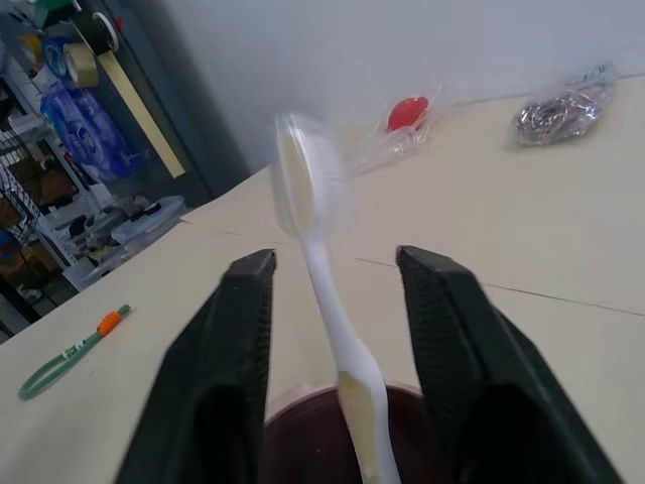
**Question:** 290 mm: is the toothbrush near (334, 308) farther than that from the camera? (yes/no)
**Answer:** No.

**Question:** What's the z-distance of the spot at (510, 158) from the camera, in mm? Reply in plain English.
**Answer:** Seen from the camera, the spot at (510, 158) lies at a depth of 415 mm.

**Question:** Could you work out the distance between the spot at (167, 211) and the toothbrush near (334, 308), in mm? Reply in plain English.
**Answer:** Taking depth into account, the spot at (167, 211) and the toothbrush near (334, 308) are 1038 mm apart.

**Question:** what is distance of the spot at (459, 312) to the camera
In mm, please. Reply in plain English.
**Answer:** The spot at (459, 312) sits 66 mm from the camera.

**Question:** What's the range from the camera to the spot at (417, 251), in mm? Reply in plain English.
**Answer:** As far as I can tell, the spot at (417, 251) is 105 mm from the camera.

